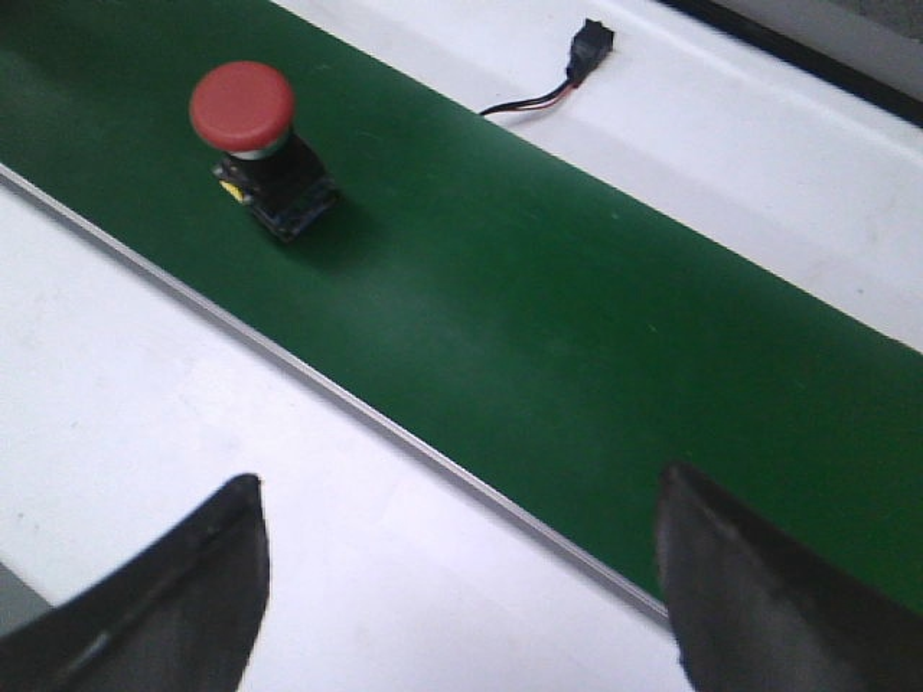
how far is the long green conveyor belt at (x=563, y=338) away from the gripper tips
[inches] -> 7.6 inches.
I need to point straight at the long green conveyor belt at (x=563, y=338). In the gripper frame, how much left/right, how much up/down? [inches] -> Right 1.6 inches / down 1.5 inches.
